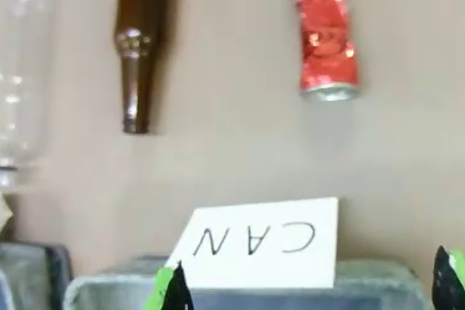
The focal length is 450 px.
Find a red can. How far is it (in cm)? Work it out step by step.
Position in the image: (321, 26)
Endpoints: (300, 27), (350, 20)
Size in pixels = sqrt((350 - 300)^2 + (27 - 20)^2) = 50 px
Physical size ≈ 4.4 cm
Distance from the camera = focal length * physical size / size in pixels = 450 * 4.4 / 50 = 39.6 cm
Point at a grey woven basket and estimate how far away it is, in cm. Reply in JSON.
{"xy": [388, 277], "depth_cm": 30.1}
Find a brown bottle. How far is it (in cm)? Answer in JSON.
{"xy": [142, 31], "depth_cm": 38.5}
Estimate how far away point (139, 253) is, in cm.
42.2
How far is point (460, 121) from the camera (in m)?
0.39
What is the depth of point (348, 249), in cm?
39.6
